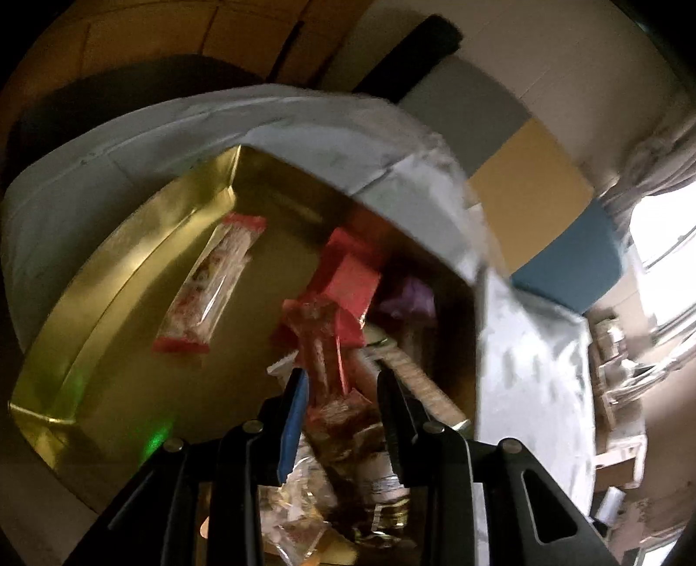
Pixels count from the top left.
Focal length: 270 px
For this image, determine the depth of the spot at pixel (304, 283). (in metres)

about 0.220 metres

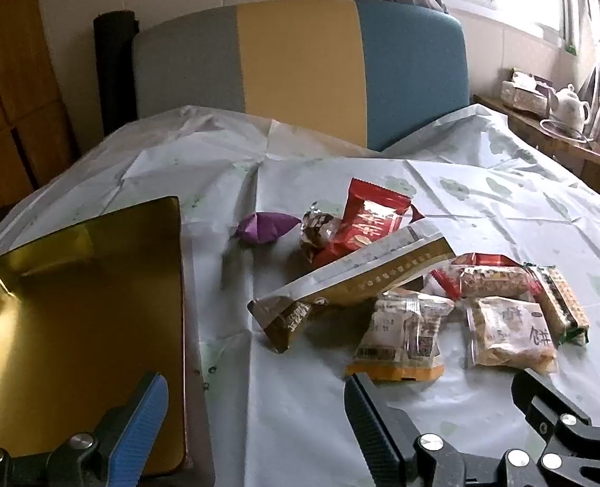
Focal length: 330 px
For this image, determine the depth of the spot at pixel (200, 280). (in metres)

about 0.295 metres

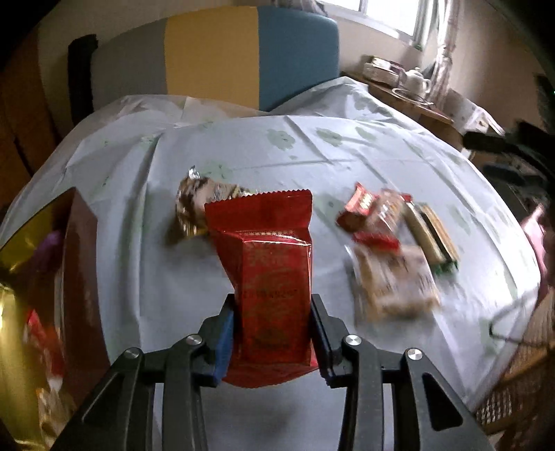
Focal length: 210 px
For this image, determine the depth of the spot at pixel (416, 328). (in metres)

about 0.150 metres

